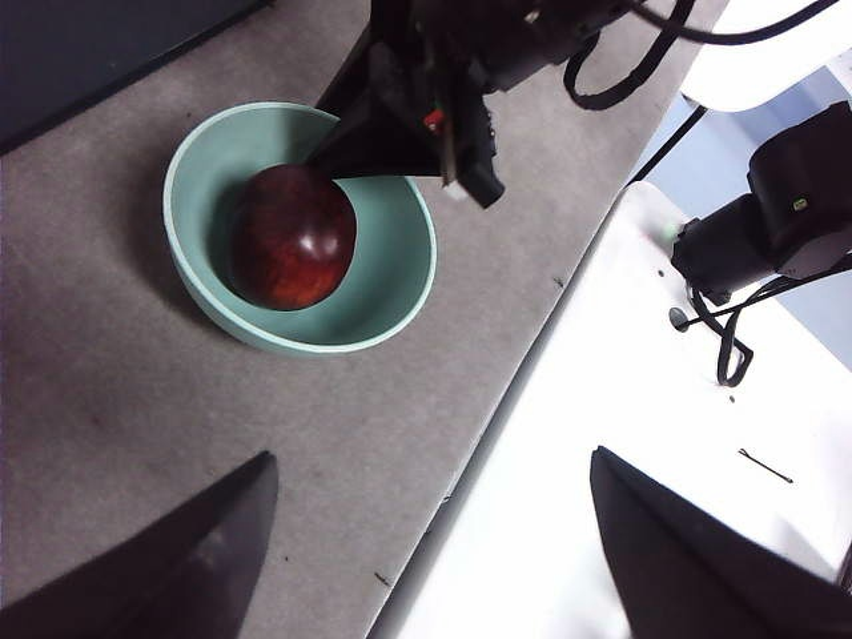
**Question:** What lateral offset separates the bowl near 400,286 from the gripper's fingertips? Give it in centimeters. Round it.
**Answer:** left 2 cm

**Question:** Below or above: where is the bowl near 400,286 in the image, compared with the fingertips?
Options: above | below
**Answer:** above

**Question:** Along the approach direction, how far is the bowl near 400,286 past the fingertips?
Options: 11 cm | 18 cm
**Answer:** 18 cm

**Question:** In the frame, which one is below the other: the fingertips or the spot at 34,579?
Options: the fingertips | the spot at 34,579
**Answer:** the spot at 34,579

